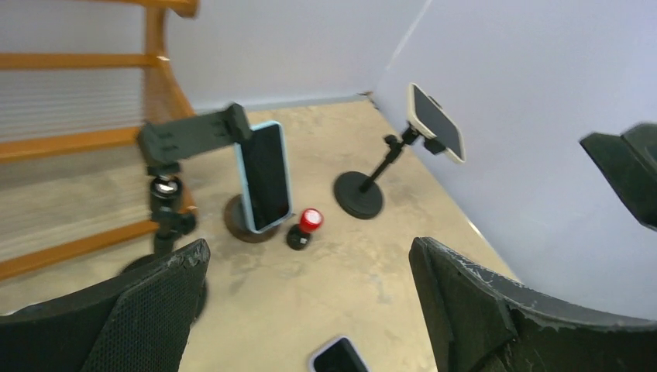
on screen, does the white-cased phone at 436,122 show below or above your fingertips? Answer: above
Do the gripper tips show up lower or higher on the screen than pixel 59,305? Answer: higher
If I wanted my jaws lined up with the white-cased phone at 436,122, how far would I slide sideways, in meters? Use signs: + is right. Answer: 0.165
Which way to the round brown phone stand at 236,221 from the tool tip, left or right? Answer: left
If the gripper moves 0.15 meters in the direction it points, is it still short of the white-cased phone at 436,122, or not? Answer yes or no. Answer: yes
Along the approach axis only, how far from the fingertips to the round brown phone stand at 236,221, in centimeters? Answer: 23.1
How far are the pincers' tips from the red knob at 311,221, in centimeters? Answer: 35.1
